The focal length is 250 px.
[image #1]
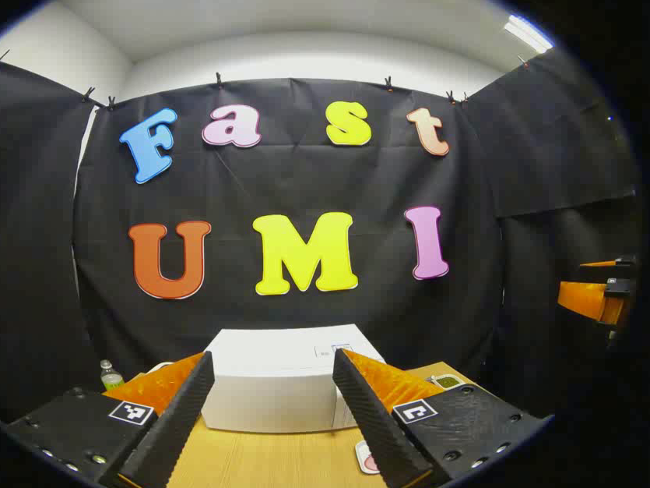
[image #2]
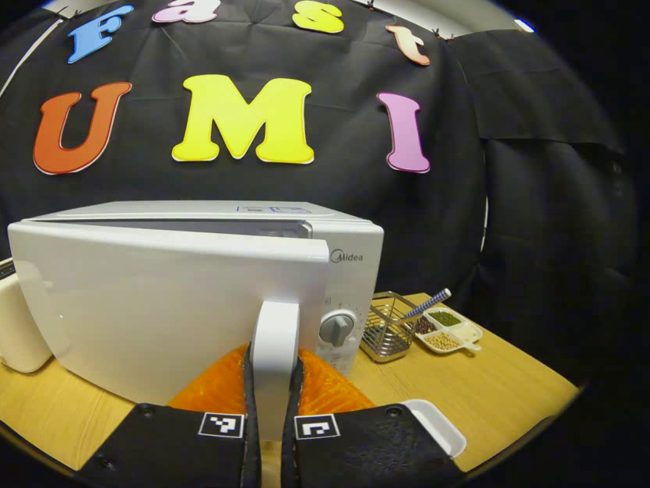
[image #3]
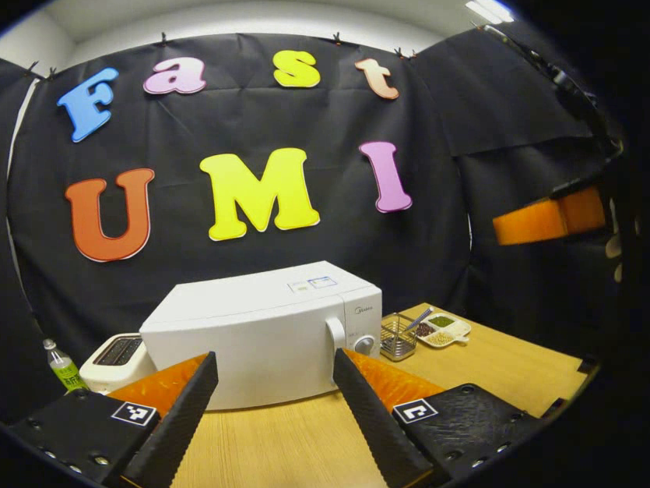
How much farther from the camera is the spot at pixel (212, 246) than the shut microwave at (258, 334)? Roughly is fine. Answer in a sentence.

Depth difference is 302 mm.

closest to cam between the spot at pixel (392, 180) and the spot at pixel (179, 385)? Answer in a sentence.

The closer one is the spot at pixel (179, 385).

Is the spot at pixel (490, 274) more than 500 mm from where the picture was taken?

Yep.

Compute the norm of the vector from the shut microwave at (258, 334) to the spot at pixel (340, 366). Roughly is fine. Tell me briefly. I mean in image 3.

Approximately 220 mm.

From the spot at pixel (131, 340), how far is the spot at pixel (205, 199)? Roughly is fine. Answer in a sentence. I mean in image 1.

That's roughly 621 mm.

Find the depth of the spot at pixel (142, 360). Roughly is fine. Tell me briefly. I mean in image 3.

298 mm.

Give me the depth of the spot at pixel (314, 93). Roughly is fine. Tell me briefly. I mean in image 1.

818 mm.

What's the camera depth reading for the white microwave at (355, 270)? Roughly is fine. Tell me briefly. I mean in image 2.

Roughly 209 mm.

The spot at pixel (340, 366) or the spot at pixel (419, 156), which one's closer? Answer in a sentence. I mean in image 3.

The spot at pixel (340, 366) sits closer.

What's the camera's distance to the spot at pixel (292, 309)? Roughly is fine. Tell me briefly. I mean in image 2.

Approximately 122 mm.

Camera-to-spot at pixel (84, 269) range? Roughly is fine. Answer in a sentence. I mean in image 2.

I'd say 99 mm.

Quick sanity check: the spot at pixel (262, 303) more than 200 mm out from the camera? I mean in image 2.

Nope.

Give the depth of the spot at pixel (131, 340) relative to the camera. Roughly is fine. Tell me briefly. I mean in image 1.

Approximately 600 mm.

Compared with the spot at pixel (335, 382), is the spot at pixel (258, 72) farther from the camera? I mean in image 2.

Yep.

